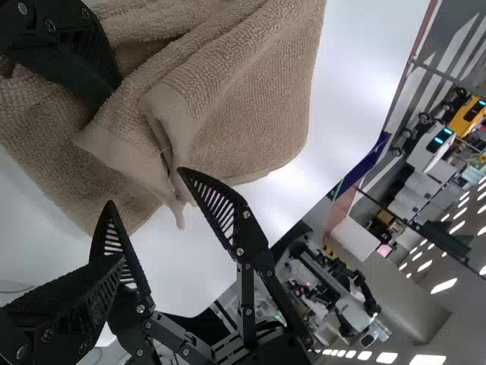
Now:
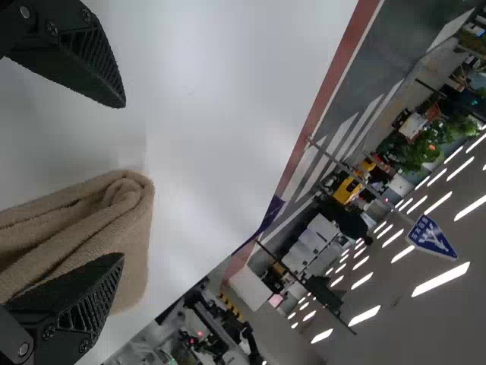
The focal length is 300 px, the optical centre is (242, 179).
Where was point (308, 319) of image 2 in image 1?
[424, 269]
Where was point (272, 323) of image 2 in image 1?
[383, 273]
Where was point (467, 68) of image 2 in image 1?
out of view
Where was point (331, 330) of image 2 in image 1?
[455, 279]
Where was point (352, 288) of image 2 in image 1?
[478, 234]
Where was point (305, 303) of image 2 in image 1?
[418, 253]
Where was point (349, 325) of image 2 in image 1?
[480, 273]
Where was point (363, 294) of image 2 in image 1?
out of view
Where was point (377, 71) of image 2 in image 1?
out of view
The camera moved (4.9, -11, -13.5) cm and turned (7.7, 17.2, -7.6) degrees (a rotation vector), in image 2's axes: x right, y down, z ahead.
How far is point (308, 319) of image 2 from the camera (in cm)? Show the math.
Match in image 1: (424, 269)
Lens distortion: small
Corrected for the turn = (424, 269) rotated by (-7.7, -17.2, 7.6) degrees = (309, 318)
Parallax in x = 309 − 308 = 1 px, too small to triangulate
Depth by eye ≈ 848.4 cm
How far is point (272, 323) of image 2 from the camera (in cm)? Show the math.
Match in image 1: (383, 273)
Lens distortion: small
Corrected for the turn = (383, 273) rotated by (-7.7, -17.2, 7.6) degrees = (273, 321)
Parallax in y = 321 − 323 = -2 px, too small to triangulate
Depth by eye ≈ 656.0 cm
